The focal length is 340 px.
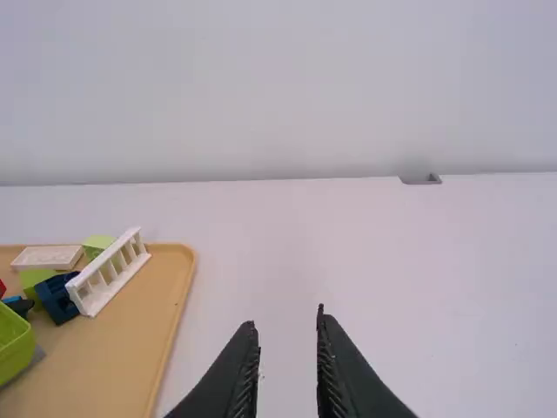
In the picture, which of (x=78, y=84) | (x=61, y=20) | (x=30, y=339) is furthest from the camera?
(x=78, y=84)

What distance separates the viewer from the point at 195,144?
0.560 metres

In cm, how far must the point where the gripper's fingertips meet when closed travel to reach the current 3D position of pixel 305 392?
20.3

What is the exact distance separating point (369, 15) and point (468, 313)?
40.6 cm

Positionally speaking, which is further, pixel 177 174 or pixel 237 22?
pixel 177 174

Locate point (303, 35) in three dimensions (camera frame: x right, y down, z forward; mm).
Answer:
(25, -253, 483)

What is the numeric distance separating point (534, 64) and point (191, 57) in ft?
1.715

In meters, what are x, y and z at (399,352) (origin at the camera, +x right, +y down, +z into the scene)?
(0.099, 0.123, 0.296)

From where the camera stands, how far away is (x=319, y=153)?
22.84 inches

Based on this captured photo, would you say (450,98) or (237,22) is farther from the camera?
(450,98)

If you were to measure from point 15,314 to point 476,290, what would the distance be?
426 mm

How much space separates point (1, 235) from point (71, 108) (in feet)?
0.691

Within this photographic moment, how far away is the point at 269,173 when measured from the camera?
59.4 centimetres

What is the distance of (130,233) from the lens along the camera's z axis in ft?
1.215

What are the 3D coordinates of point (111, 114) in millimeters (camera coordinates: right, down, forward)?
(-272, -153, 527)

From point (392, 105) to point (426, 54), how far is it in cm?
8.6

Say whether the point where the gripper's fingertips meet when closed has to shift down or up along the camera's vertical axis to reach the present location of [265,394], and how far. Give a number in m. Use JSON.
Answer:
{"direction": "down", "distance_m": 0.109}

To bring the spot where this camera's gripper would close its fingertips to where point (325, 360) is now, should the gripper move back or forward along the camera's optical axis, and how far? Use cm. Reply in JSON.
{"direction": "back", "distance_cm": 2.0}

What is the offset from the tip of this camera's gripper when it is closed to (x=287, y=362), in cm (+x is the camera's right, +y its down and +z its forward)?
(0.1, 9.3, 19.3)

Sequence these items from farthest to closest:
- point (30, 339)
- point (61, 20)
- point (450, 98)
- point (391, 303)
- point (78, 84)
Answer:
point (450, 98), point (78, 84), point (61, 20), point (391, 303), point (30, 339)

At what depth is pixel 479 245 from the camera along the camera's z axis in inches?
16.58

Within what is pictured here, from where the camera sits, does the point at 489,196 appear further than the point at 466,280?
Yes

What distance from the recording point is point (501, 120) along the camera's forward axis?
56.5 centimetres

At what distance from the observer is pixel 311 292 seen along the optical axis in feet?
1.166

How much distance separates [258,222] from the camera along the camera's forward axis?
18.23 inches

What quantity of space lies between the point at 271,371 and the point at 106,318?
0.167m

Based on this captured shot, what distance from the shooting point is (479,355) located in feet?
0.960
